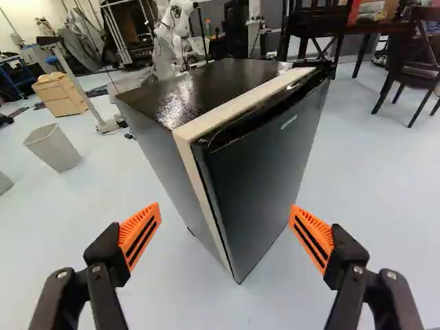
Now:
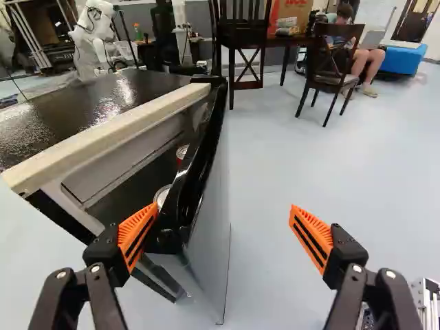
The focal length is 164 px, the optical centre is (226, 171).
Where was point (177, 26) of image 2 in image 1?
[251, 18]
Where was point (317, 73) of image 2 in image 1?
[406, 64]
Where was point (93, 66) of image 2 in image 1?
[170, 61]
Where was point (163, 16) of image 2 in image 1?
[235, 10]
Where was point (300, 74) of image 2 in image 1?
[378, 65]
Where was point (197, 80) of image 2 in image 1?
[300, 65]
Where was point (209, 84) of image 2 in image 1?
[314, 68]
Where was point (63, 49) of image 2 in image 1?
[142, 47]
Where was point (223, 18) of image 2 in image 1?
[298, 6]
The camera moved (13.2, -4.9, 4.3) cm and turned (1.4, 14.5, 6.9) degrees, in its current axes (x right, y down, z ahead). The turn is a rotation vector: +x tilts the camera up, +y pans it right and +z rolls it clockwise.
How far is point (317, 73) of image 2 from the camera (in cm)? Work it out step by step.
In image 1: (406, 64)
Lens distortion: too large to triangulate
Depth ≈ 176.7 cm
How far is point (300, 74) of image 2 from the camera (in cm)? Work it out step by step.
In image 1: (378, 65)
Lens distortion: small
Without the rotation = (378, 65) rotated by (-1.4, -14.5, -6.9) degrees = (303, 75)
Shift in x = 303 - 300 = 3 px, too small to triangulate
Depth ≈ 341.8 cm
